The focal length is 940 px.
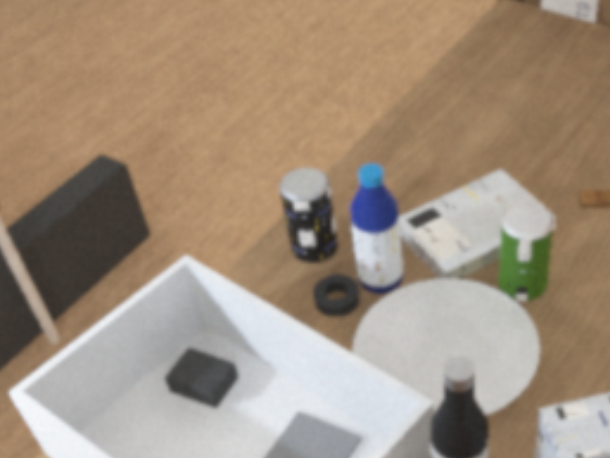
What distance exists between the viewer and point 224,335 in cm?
123.3

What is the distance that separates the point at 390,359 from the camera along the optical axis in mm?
1170

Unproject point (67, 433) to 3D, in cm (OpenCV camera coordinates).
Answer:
(-24.6, 21.5, 100.8)

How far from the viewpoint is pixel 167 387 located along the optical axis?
1186mm

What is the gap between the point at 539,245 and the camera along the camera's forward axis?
1.15 metres

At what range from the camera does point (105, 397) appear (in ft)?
3.82

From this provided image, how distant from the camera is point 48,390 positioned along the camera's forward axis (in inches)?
42.87

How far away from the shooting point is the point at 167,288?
1170mm

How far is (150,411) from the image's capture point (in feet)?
3.81

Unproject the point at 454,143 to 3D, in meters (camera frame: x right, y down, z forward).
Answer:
(0.235, -0.134, 1.480)

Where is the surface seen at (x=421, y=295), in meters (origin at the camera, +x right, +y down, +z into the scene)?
(0.154, 0.087, 1.234)

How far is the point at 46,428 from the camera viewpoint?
41.27 inches
